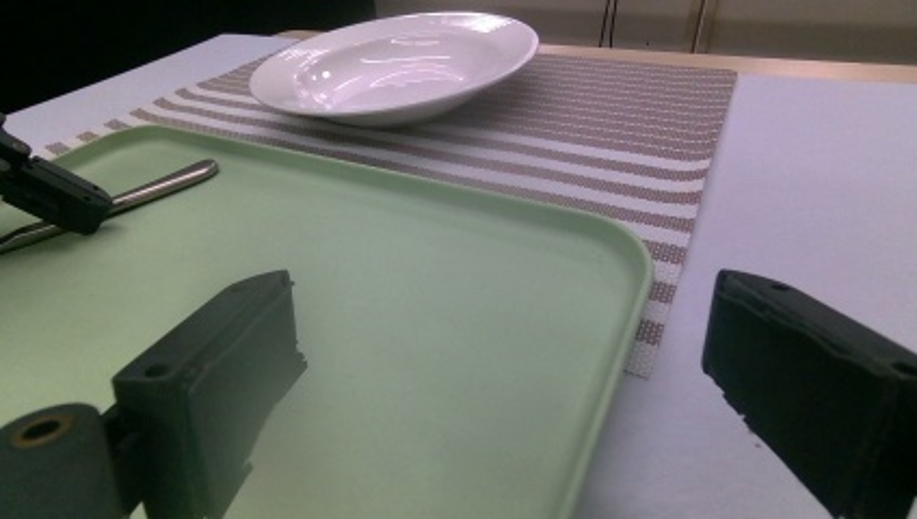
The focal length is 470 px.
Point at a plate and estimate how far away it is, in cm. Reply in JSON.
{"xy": [383, 72], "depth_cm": 39.4}
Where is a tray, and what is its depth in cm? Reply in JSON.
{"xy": [470, 290], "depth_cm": 19.2}
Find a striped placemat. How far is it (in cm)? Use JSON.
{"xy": [587, 135], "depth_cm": 28.7}
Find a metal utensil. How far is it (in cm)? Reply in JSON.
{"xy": [33, 232], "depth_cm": 25.2}
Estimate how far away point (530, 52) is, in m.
0.31
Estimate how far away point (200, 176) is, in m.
0.28
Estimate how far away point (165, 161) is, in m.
0.31
